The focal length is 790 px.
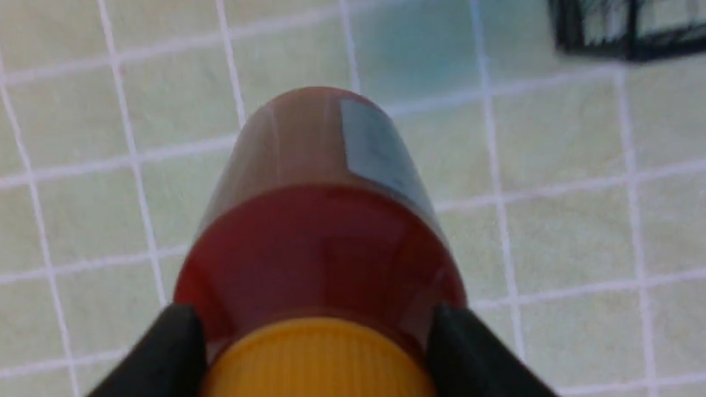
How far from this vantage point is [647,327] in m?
0.32

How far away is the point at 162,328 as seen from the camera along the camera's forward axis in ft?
0.34

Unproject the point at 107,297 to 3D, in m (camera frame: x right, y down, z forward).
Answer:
(-0.105, 0.042, 0.335)

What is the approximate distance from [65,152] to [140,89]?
43 millimetres

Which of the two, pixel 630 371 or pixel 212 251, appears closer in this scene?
pixel 212 251

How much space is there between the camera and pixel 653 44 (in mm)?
182

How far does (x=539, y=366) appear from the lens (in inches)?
12.71

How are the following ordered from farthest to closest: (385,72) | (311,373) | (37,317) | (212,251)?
(37,317)
(385,72)
(212,251)
(311,373)

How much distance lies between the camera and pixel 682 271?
1.017ft

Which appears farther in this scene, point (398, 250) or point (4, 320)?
point (4, 320)

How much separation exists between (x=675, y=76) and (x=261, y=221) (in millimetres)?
222

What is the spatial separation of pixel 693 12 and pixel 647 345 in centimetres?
12.6

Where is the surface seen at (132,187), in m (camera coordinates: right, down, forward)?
(-0.092, -0.005, 0.323)

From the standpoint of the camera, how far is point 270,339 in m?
0.09

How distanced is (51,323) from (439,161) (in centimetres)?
18.2

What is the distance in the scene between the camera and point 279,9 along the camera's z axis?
0.987 ft

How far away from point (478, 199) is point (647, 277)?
7.0cm

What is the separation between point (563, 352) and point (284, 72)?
0.16 metres

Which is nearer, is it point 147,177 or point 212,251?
point 212,251

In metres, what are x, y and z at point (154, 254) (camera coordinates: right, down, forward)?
(-0.084, 0.024, 0.329)

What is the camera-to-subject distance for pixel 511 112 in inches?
11.88

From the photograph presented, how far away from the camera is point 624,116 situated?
0.30 metres

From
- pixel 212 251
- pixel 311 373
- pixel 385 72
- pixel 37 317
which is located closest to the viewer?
pixel 311 373
